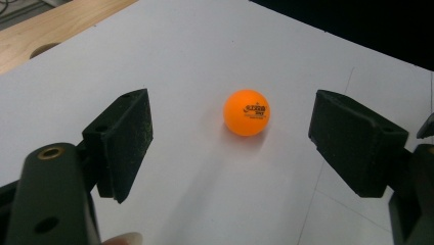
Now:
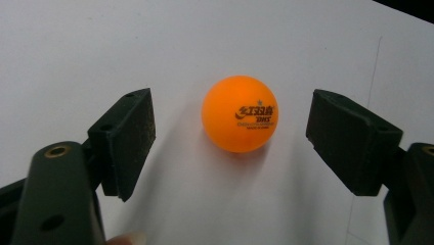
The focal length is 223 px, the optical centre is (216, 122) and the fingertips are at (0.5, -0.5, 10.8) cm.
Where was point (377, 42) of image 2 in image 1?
[350, 71]
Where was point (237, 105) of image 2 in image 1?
[244, 104]
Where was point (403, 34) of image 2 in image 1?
[371, 65]
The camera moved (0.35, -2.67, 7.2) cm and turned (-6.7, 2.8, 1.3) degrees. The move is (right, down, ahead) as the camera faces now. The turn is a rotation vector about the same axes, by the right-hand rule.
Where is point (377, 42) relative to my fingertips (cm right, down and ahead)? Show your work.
In image 1: (350, 71)
Lens distortion: small
With the camera's turn undone = (350, 71) rotated by (6.7, -2.8, -1.3) degrees = (338, 42)
Shift in x = 338 − 377 = -39 px
Pixels from centre = 338 − 216 = 122 px
Depth = (focal length × move right − pixels from centre × move ahead) ÷ shift = (223 × 0.35 − 122 × 7.2) ÷ (-39) = (78.05 − 878.4) ÷ (-39) = -800.35 ÷ (-39) = 20.5 cm
Right of the camera ≈ 14.9 cm
Down from the camera ≈ -7.5 cm
From the fingertips = (right, down, depth) − fingertips = (14.9, -7.5, 20.5) − (0.5, -0.5, 10.8) = (14.4, -7.0, 9.7) cm
Between the fingers? no
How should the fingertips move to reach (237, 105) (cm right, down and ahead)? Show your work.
In image 1: (244, 104)
Lens distortion: small
With the camera's turn undone = (244, 104) rotated by (6.7, -2.8, -1.3) degrees = (233, 77)
Shift in y = 77 − 105 = -28 px
Pixels from centre = 77 − 122 = -45 px
Depth = (focal length × move down − pixels from centre × move ahead) ÷ shift = (223 × (-2.67) − (-45) × 7.2) ÷ (-28) = (-595.41 − (-324)) ÷ (-28) = -271.41 ÷ (-28) = 9.7 cm
Right of the camera = (x − centre x) × depth ÷ focal length = (237 − 216) × 9.7 ÷ 223 = 0.9 cm
Down from the camera = (y − centre y) × depth ÷ focal length = (105 − 122) × 9.7 ÷ 223 = -0.7 cm
From the fingertips = (right, down, depth) − fingertips = (0.9, -0.7, 9.7) − (0.5, -0.5, 10.8) = (0.4, -0.2, -1.1) cm
Between the fingers? yes
